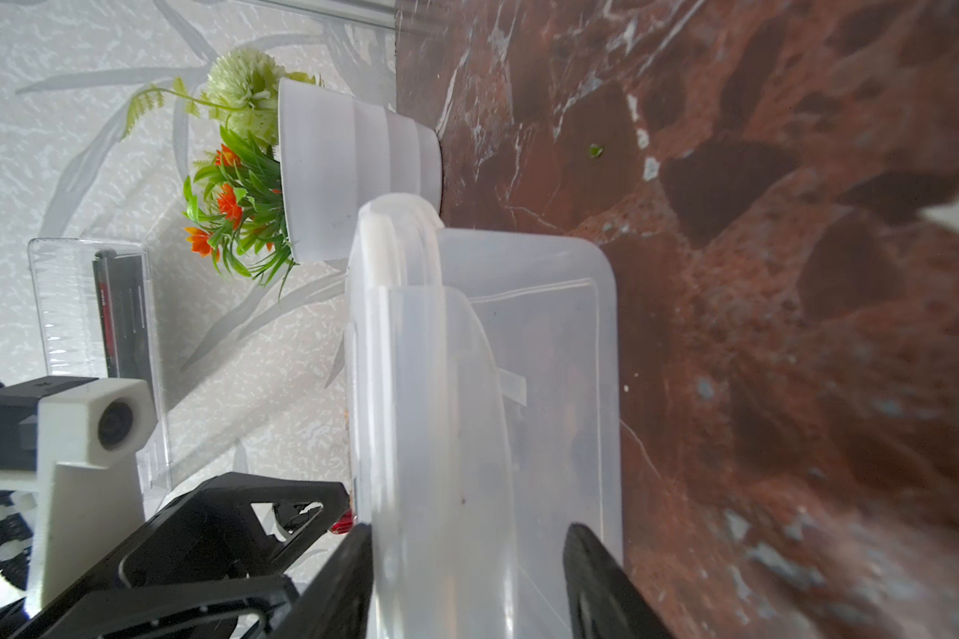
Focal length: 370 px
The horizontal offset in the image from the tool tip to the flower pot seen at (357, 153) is three inches to the left.
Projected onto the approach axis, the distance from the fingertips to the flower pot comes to nine inches.
